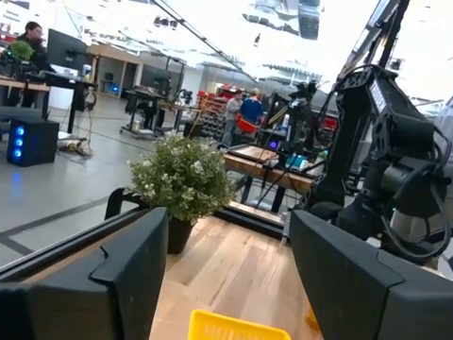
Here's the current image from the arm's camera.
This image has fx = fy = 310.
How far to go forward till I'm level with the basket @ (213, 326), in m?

About 0.166 m.

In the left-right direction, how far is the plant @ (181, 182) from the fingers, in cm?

It comes to 5.1 cm to the left.

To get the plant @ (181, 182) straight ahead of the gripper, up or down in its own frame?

In the gripper frame, pointing straight at the plant @ (181, 182) requires the gripper to move down.

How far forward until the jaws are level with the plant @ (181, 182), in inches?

14.5 in along the approach axis.

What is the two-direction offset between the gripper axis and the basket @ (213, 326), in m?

It's 0.002 m to the left and 0.223 m down in the gripper's frame.

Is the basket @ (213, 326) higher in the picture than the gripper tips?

No.

